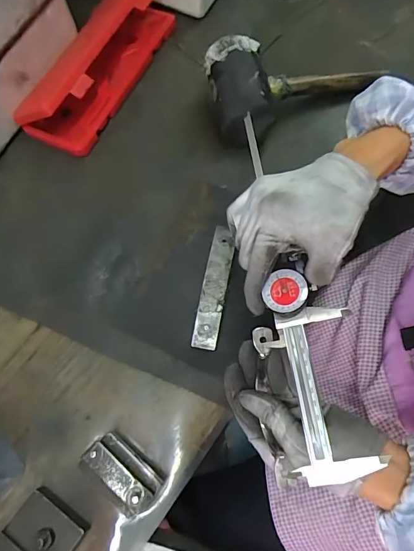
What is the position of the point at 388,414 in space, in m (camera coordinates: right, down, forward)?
(0.206, 0.158, 0.432)

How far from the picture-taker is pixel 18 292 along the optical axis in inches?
17.84

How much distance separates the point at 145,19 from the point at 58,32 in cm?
12.7

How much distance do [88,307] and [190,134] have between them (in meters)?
0.263

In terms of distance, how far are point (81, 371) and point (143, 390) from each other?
70 mm

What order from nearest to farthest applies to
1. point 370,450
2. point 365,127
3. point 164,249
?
point 370,450, point 365,127, point 164,249

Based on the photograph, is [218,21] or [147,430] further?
[218,21]

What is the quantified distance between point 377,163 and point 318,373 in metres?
0.345

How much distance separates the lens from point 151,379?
1.344 ft

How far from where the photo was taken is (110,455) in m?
0.340

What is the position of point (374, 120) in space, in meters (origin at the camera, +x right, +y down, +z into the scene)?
(0.135, -0.125, 0.319)

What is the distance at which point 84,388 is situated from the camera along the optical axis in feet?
1.343

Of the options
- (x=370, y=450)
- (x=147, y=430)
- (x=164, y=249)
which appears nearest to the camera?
(x=370, y=450)

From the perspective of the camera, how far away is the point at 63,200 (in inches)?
19.45

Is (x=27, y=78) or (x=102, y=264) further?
(x=27, y=78)

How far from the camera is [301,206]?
28.1cm

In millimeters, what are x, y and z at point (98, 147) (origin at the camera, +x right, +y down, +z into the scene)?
(-143, -169, 525)

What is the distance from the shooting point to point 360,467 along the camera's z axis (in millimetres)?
258

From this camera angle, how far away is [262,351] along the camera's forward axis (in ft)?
1.024

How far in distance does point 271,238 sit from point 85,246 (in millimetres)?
262

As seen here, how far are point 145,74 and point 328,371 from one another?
48.7 cm

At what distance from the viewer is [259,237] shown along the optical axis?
0.972 ft

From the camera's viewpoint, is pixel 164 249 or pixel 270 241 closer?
pixel 270 241
